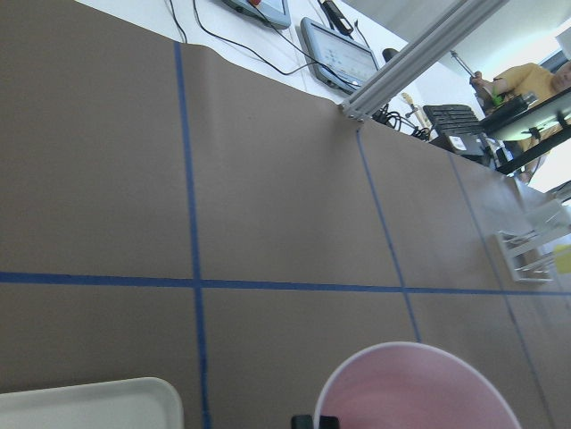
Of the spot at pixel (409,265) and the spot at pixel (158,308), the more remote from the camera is the spot at pixel (409,265).
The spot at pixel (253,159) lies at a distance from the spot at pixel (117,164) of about 24.5 centimeters.
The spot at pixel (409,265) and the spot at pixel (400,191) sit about 17.4 centimeters from each other.
